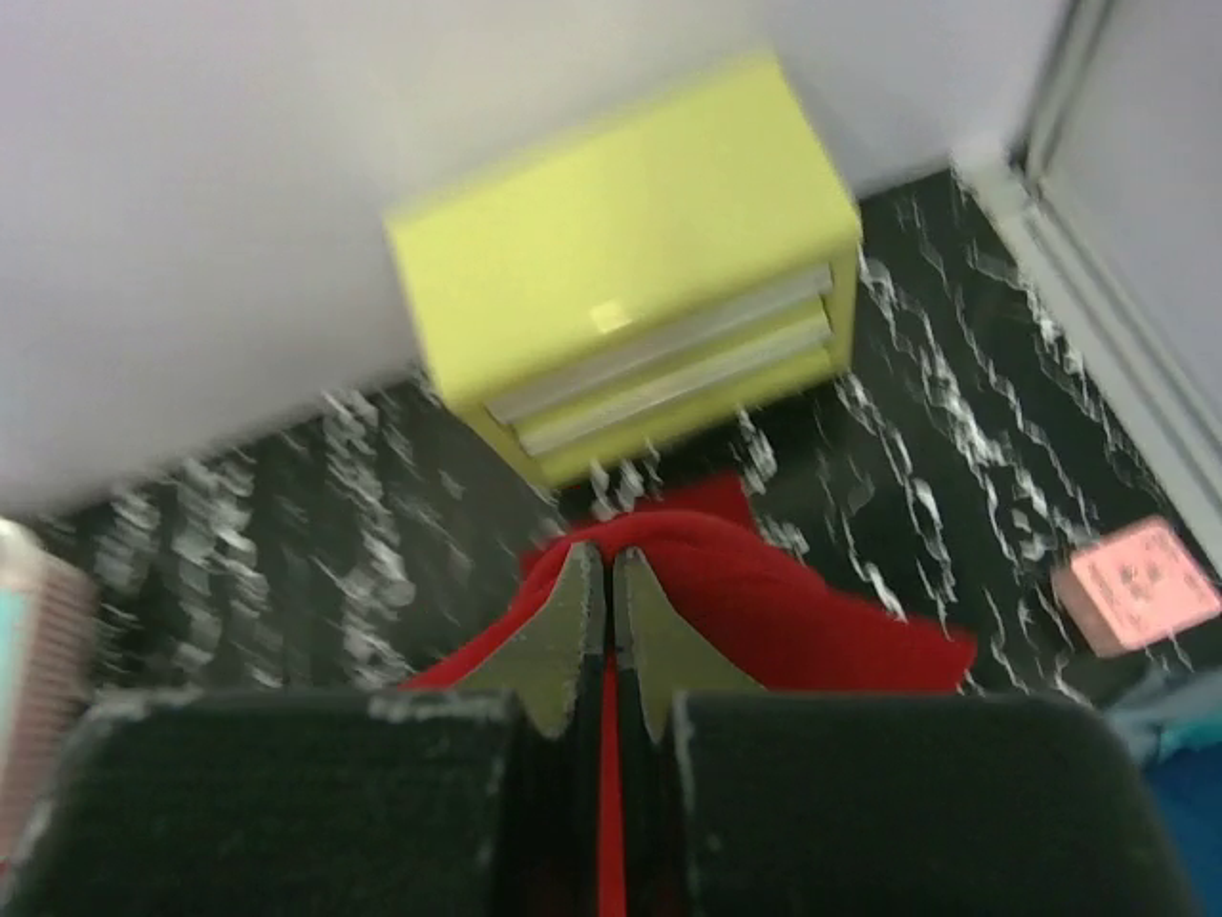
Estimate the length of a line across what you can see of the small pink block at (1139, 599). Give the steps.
Actual size ≈ 6.6 cm
Edge pixels: (1109, 535), (1159, 640)
Size in pixels = sqrt((1159 - 1109)^2 + (640 - 535)^2) = 116 px
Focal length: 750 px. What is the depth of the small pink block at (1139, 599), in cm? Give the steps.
Distance from the camera = focal length * actual size / size in pixels = 750 * 6.6 / 116 = 42.7 cm
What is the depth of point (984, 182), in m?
0.649
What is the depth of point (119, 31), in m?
0.376
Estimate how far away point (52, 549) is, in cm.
73.9
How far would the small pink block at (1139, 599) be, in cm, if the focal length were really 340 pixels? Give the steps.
Distance from the camera = focal length * actual size / size in pixels = 340 * 6.6 / 116 = 19.3 cm
